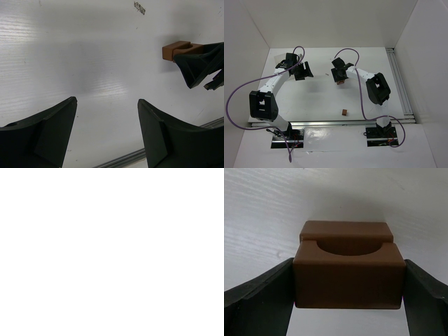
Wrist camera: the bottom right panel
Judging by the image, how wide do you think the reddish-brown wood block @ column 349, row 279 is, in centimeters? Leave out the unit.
5.7

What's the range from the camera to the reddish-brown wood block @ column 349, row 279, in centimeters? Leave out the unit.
12.7

